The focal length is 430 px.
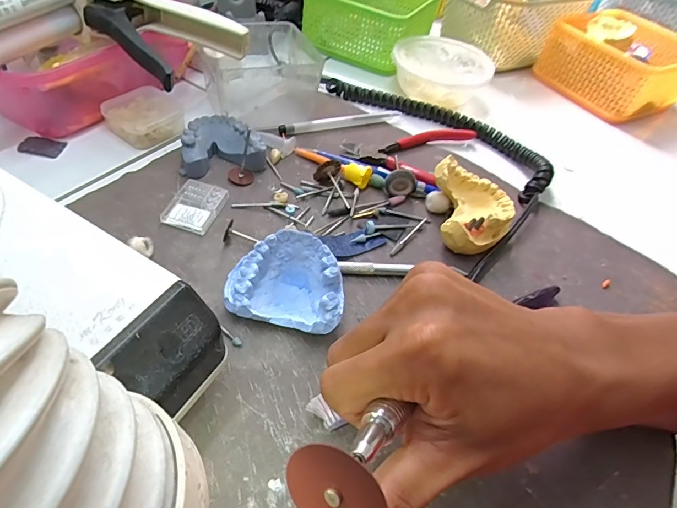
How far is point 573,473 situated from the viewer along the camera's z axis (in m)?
0.233

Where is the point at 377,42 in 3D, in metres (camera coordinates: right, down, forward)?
(0.041, -0.235, 0.481)

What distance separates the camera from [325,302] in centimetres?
24.8

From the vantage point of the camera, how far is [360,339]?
0.595ft

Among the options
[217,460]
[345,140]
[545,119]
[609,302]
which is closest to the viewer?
[217,460]

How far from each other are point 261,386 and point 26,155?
273 millimetres

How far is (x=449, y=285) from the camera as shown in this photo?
17.1 cm

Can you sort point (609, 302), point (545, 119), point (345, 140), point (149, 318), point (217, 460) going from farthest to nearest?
point (545, 119)
point (345, 140)
point (609, 302)
point (217, 460)
point (149, 318)

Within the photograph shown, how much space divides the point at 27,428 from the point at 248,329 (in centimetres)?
19.7

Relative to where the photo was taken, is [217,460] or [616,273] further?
[616,273]

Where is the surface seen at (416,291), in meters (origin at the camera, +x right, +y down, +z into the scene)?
(0.030, 0.014, 0.169)

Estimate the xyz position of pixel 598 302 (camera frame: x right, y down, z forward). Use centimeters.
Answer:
(18.4, 3.4, 32.0)

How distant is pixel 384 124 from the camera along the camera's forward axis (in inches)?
17.09

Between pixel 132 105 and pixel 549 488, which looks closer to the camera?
pixel 549 488

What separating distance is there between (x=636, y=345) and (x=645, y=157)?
0.379 metres

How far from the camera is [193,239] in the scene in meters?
0.294

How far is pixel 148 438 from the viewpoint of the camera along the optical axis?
9.3cm

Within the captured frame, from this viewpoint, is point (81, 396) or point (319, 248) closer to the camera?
point (81, 396)

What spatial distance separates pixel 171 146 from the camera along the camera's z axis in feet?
1.180

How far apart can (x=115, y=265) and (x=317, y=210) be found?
0.168 m

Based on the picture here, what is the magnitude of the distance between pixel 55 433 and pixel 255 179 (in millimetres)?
295

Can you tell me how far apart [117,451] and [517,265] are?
306 mm

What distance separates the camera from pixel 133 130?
1.129 feet
